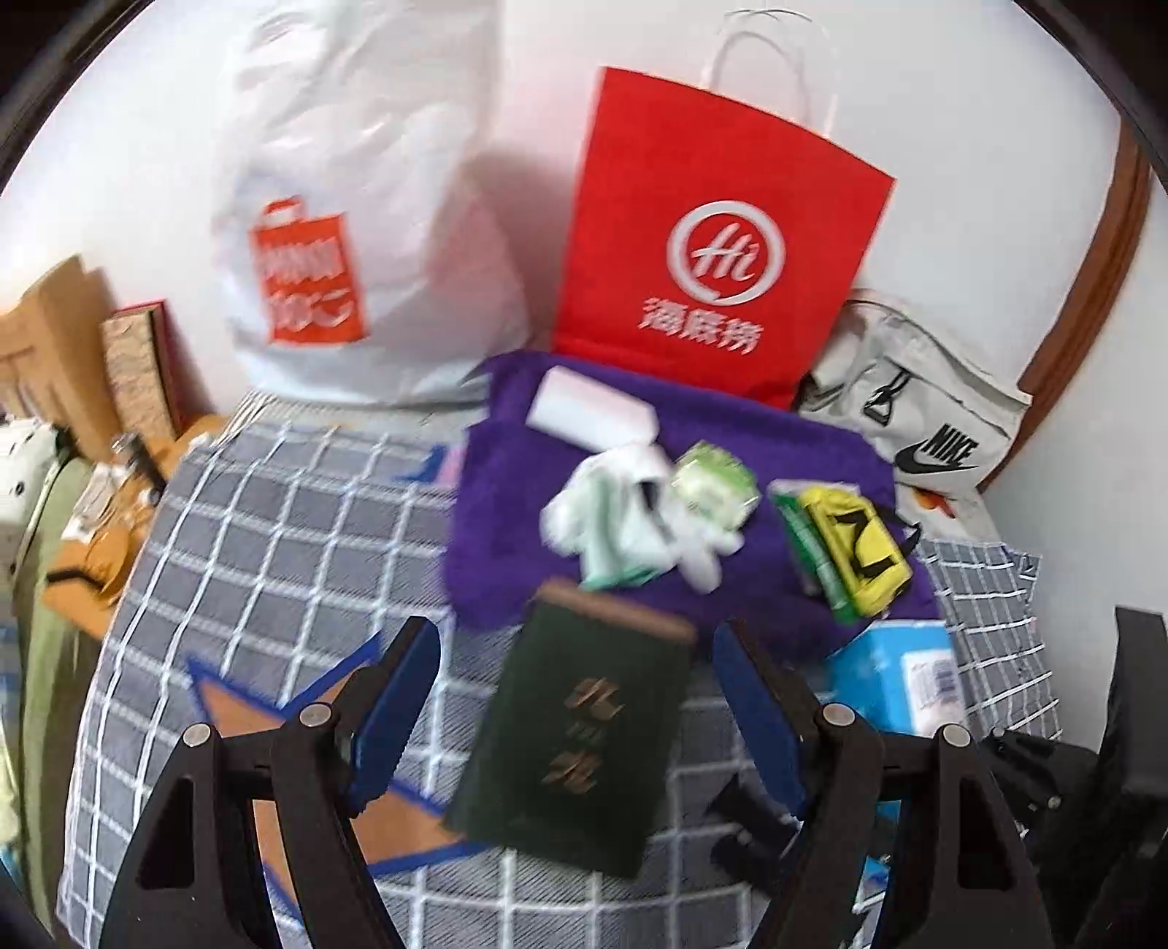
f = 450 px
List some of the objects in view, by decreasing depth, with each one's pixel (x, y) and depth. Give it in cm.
white Nike bag: [919, 396], 33.7 cm
yellow pouch: [871, 566], 28.2 cm
green packet: [819, 575], 27.8 cm
green packet: [714, 484], 27.4 cm
red paper bag: [717, 242], 26.8 cm
purple cloth: [496, 558], 21.9 cm
blue white box: [901, 676], 20.0 cm

